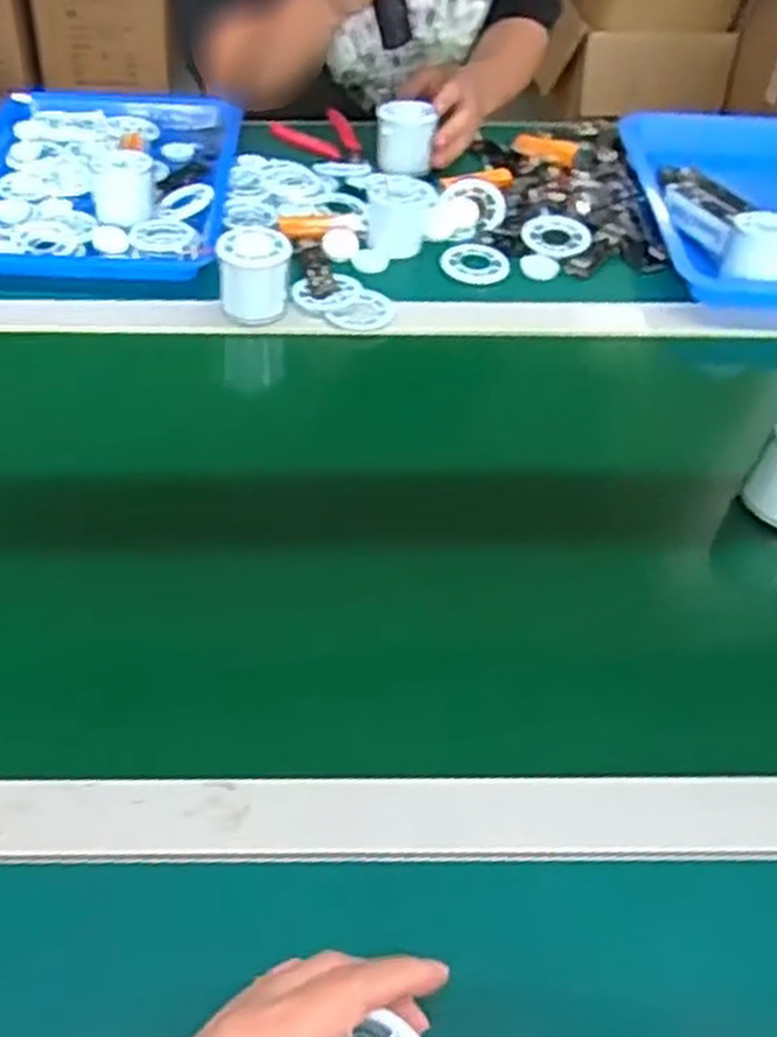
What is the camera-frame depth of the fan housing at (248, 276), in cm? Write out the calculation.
Opposite edges: (253, 225), (253, 326)
Actual span across the view ≈ 8.1 cm
Span in pixels = 326 - 225 = 101 px
Focal length ≈ 910 px
Distance from the camera = focal length * actual span / span in pixels = 910 * 8.1 / 101 = 73.0 cm
